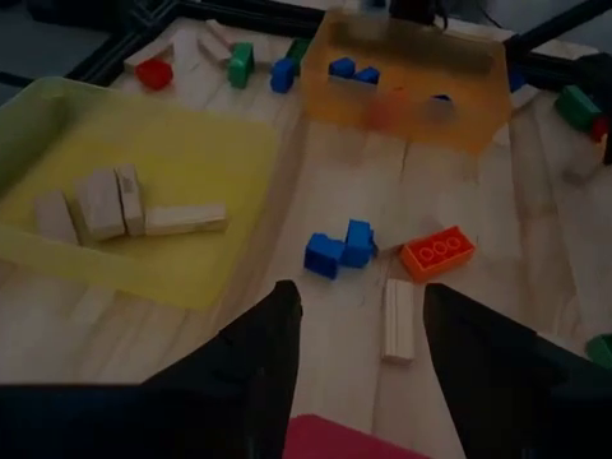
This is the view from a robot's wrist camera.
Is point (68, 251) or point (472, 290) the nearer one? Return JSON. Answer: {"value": "point (68, 251)"}
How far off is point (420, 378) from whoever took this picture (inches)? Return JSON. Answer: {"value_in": 12.9}
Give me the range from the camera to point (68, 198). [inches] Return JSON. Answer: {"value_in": 16.6}
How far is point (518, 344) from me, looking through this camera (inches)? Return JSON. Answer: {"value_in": 2.7}
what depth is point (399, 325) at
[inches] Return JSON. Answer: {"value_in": 13.4}
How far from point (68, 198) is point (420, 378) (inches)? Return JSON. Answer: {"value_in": 14.7}
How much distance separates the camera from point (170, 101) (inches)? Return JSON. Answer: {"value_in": 21.1}
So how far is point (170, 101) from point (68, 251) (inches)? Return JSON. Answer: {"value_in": 11.1}
